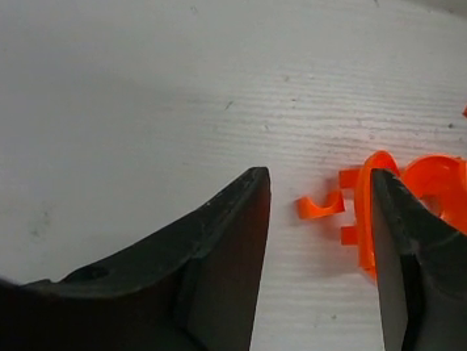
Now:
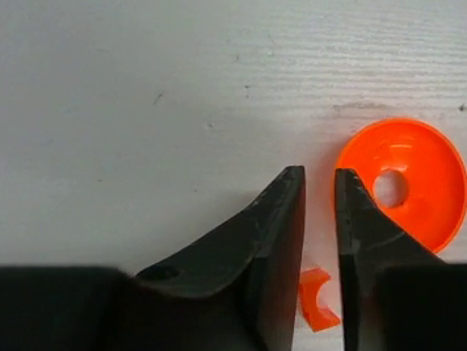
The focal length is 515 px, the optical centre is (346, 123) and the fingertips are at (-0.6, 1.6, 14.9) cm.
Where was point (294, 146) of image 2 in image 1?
[326, 148]
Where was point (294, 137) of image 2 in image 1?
[327, 140]
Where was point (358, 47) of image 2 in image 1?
[375, 76]
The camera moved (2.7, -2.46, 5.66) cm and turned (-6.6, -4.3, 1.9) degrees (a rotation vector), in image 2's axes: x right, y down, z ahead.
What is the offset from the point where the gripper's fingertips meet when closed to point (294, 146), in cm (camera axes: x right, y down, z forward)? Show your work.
Match in image 1: (326, 148)
Lens distortion: small
With the camera's turn undone = (326, 148) rotated by (6.6, 4.3, -1.9) degrees = (365, 89)
Disparity in x = 365 - 294 = 71 px
Pixels from centre = 365 - 346 = 19 px
Depth = (focal length * move right - pixels from centre * move ahead) / disparity = (515 * 2.7 - 19 * 5.66) / 71 = (1390.5 - 107.54) / 71 = 1282.96 / 71 = 18.1 cm
Right of the camera = (x - centre x) * depth / focal length = (294 - 346) * 18.1 / 515 = -1.8 cm
Down from the camera = (y - centre y) * depth / focal length = (146 - 123) * 18.1 / 515 = 0.8 cm
From the fingertips = (right, down, depth) - fingertips = (-1.8, 0.8, 18.1) - (-0.6, 1.6, 14.9) = (-1.2, -0.8, 3.2) cm
Between the fingers? no
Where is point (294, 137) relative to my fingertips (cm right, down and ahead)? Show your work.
Match in image 1: (327, 140)
Lens distortion: small
With the camera's turn undone = (327, 140) rotated by (6.6, 4.3, -1.9) degrees = (365, 81)
Disparity in x = 365 - 294 = 71 px
Pixels from centre = 365 - 346 = 19 px
Depth = (focal length * move right - pixels from centre * move ahead) / disparity = (515 * 2.7 - 19 * 5.66) / 71 = (1390.5 - 107.54) / 71 = 1282.96 / 71 = 18.1 cm
Right of the camera = (x - centre x) * depth / focal length = (294 - 346) * 18.1 / 515 = -1.8 cm
Down from the camera = (y - centre y) * depth / focal length = (137 - 123) * 18.1 / 515 = 0.5 cm
From the fingertips = (right, down, depth) - fingertips = (-1.8, 0.5, 18.1) - (-0.6, 1.6, 14.9) = (-1.2, -1.1, 3.2) cm
Between the fingers? no
